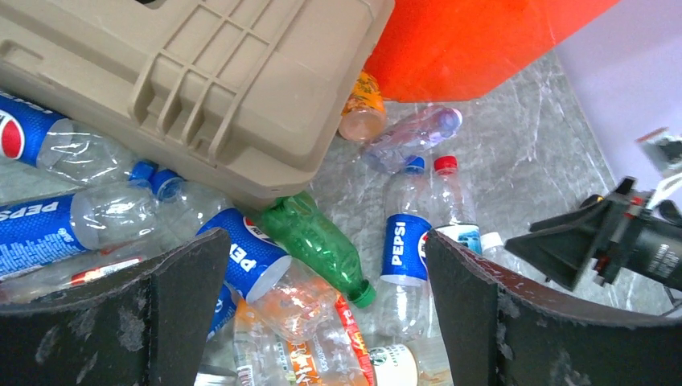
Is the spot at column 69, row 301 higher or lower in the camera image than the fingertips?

Lower

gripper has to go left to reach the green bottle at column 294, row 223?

Yep

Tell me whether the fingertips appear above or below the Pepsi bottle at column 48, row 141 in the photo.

Below

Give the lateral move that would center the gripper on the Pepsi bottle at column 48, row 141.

26.8 centimeters to the left

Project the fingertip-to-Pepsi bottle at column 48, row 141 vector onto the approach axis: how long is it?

15.8 centimeters

